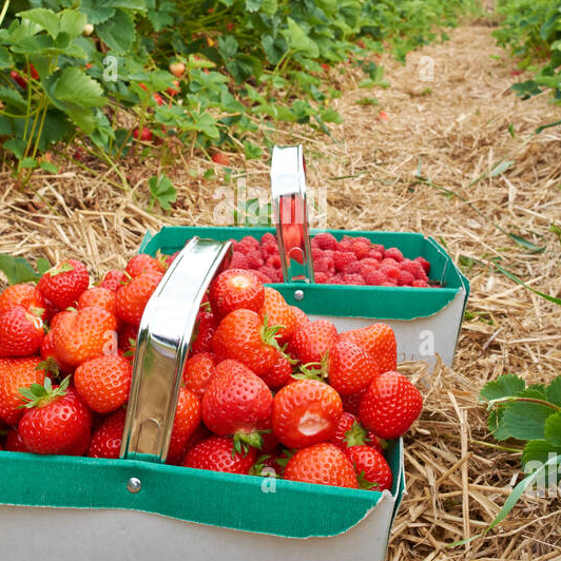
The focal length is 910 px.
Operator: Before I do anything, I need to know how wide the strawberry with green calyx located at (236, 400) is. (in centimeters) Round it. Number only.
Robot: 3
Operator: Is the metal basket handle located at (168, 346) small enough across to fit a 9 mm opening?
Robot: Nope
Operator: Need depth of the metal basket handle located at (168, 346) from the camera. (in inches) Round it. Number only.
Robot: 14
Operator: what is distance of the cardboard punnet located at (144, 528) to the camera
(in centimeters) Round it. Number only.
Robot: 40
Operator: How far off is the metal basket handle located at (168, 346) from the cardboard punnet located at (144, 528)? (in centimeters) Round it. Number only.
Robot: 9
